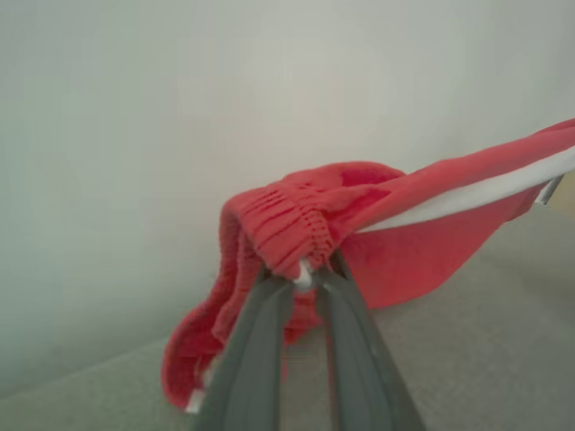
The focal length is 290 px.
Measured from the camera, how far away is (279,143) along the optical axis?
12.70 inches

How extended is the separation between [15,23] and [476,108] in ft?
2.031

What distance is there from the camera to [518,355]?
209 millimetres

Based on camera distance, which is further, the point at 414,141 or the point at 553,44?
the point at 553,44

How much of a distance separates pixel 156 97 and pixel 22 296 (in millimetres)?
211

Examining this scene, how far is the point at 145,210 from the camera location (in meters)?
0.274

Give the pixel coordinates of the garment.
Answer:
[406,251]

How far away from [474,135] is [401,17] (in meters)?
0.330

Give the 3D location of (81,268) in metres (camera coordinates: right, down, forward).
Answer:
(-0.192, 0.049, 0.264)

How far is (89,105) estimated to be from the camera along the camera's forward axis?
21.6 cm

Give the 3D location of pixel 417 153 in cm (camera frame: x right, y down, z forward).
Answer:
(21.7, -10.4, 47.7)

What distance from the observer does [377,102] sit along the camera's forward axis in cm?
37.5

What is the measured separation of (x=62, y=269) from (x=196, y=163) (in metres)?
0.155

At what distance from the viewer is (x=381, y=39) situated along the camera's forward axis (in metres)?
0.334

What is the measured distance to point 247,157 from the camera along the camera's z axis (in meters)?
0.309

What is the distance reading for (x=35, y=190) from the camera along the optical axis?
8.65 inches

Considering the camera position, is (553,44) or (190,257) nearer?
(190,257)
